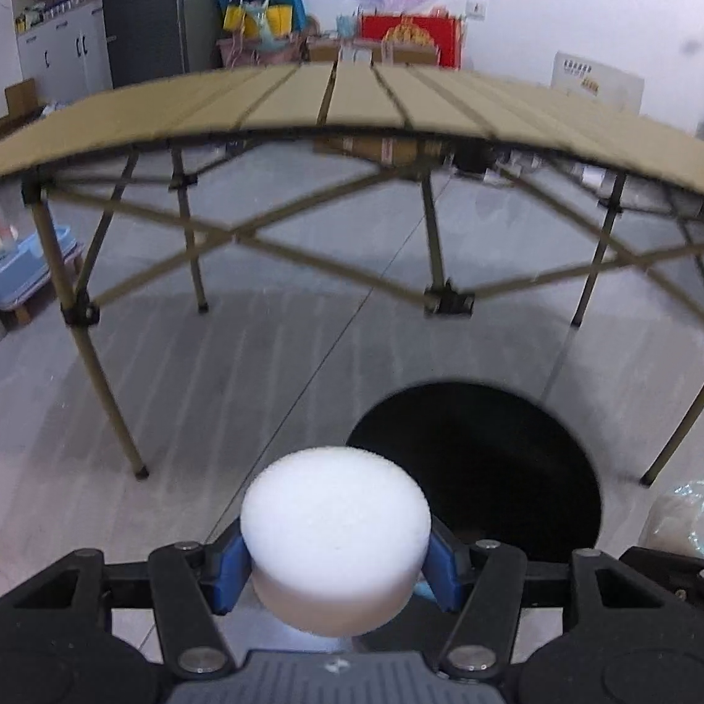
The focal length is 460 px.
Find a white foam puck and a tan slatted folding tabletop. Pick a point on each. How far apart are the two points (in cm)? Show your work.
White foam puck: pixel (336, 532), depth ≈ 11.6 cm
Tan slatted folding tabletop: pixel (343, 102), depth ≈ 32.1 cm
Offset in the image plane ≈ 28.8 cm
Depth offset = 32.1 - 11.6 = 20.5 cm
Distance = √(offset in the image plane² + depth offset²) = √(28.8² + 20.5²) = 35.4 cm
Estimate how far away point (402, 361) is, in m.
0.844
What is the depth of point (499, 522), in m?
0.507
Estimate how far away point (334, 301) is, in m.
0.968
